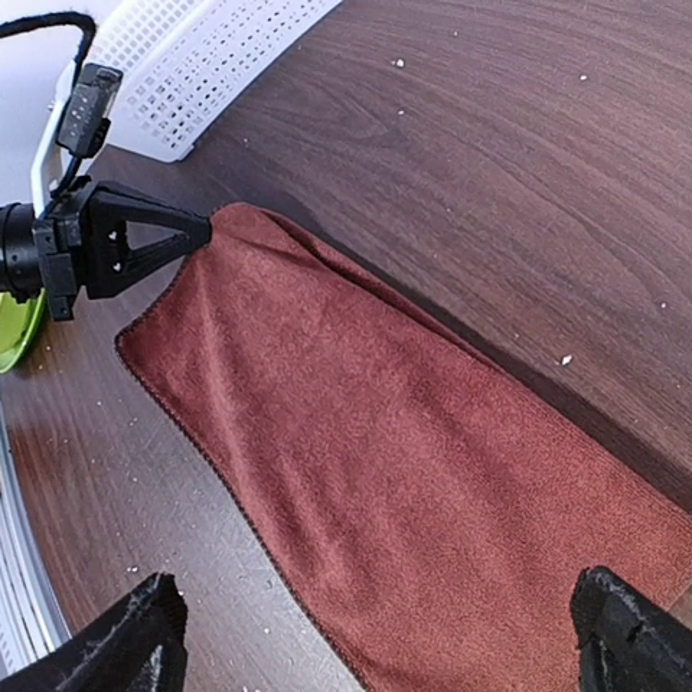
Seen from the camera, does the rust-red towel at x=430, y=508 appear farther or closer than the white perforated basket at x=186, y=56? closer
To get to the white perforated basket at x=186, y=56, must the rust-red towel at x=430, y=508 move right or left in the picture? left
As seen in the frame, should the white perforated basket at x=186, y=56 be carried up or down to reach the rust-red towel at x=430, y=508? down
